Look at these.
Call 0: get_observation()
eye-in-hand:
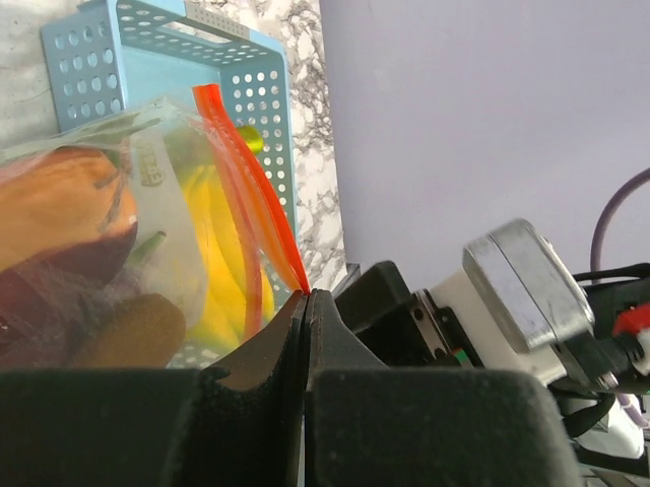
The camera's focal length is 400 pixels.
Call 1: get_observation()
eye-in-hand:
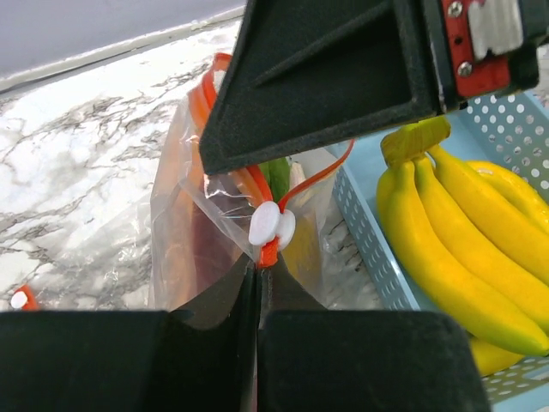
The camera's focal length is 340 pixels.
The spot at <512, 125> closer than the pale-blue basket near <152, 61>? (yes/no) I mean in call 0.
No.
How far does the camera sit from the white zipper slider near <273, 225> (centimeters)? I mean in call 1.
Close to 11.5 cm.
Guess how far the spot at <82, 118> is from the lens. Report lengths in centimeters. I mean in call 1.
Roughly 42.4 cm.
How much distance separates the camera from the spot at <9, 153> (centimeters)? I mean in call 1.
Estimated at 40.1 cm.
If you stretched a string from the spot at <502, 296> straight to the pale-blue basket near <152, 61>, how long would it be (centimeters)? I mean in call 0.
Roughly 36.3 cm in a straight line.
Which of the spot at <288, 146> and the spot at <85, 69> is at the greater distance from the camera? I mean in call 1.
The spot at <85, 69>, by depth.
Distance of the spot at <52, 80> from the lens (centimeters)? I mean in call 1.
Estimated at 45.5 cm.
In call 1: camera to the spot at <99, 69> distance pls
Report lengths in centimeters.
Roughly 46.3 cm from the viewpoint.
